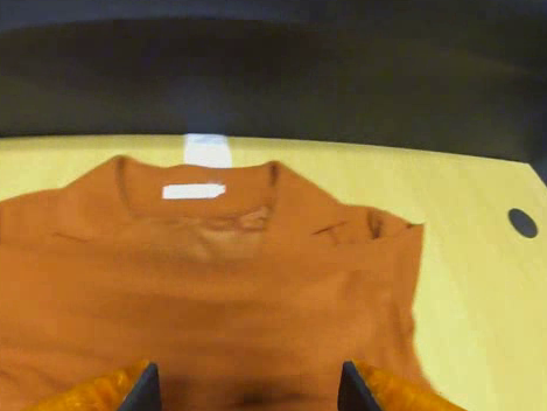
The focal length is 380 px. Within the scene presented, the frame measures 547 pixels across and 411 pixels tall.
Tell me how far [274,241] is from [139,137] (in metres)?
0.202

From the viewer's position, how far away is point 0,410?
166mm

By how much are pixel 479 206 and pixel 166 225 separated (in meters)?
0.347

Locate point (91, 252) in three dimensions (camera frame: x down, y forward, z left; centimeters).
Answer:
(4.1, 26.9, 14.4)

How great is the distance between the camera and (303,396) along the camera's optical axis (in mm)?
215

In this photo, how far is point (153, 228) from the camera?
302 millimetres

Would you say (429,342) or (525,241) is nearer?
(429,342)

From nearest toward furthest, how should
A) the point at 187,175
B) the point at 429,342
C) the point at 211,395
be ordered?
the point at 211,395, the point at 429,342, the point at 187,175

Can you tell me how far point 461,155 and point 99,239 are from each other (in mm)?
444

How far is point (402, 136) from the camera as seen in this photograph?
1.341ft

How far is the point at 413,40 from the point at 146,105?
25.6cm

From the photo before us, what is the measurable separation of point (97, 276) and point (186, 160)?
0.544 feet

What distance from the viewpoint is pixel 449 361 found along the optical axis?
0.849 feet

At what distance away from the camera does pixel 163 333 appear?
0.775 ft

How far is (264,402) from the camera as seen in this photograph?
0.689 ft

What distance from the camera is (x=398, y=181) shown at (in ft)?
1.286

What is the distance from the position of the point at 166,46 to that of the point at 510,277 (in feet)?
1.352

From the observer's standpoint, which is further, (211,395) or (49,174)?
(49,174)

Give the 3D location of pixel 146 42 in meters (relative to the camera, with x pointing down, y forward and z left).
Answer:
(-0.153, 0.266, 0.102)

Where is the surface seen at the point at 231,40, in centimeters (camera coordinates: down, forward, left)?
(-15.2, 27.5, 3.3)

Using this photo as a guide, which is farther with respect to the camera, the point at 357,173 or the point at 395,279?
the point at 357,173

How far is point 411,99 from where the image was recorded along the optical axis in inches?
13.67

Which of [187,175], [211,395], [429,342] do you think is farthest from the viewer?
[187,175]
